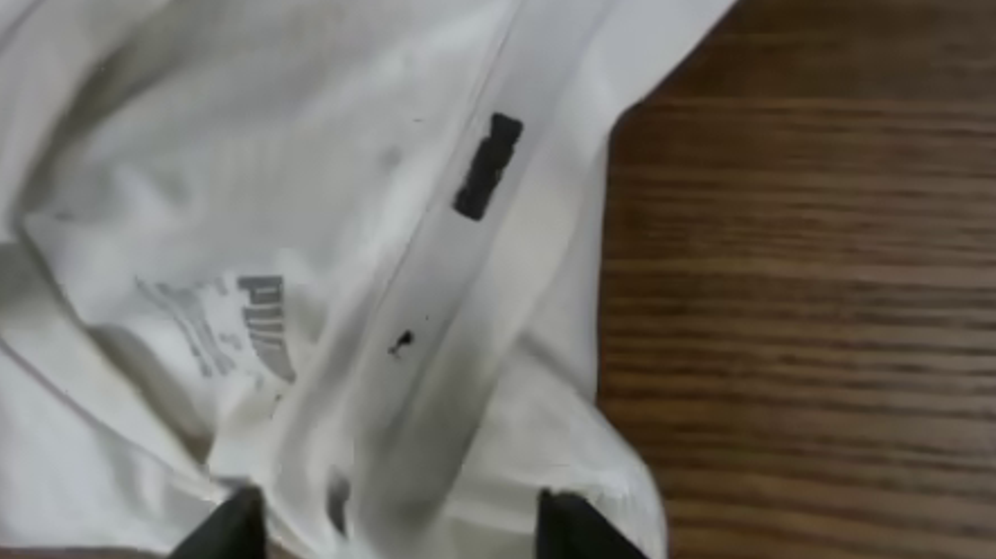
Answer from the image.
### How far left or right should I steer the arm to line up with the cloth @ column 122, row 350? No need to be exact. Answer in a sentence.
For the fingers to line up with the cloth, the hand should shift 5 centimeters to the left.

### Along the approach vector, what's the offset from the TCP to the cloth? No need to be exact. Answer in a sentence.
The along-axis distance from the fingertips to the cloth works out to 4 centimeters.

